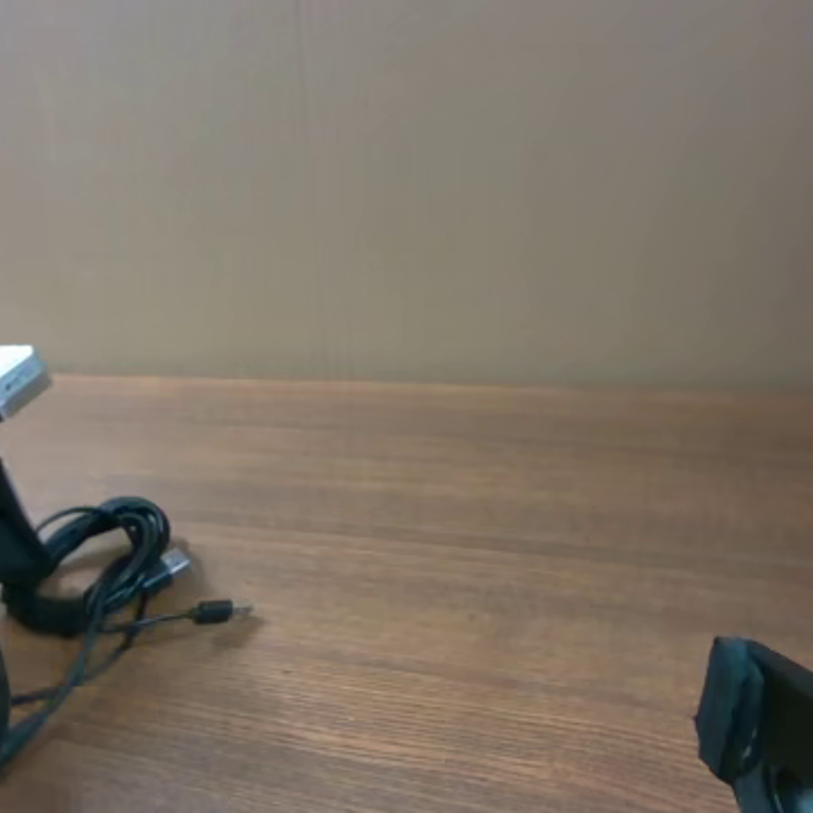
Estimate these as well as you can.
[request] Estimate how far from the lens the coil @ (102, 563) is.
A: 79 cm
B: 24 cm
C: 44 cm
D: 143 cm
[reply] C
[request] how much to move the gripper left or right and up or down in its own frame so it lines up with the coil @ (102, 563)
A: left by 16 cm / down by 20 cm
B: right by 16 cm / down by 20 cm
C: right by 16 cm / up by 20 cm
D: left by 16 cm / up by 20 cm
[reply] A
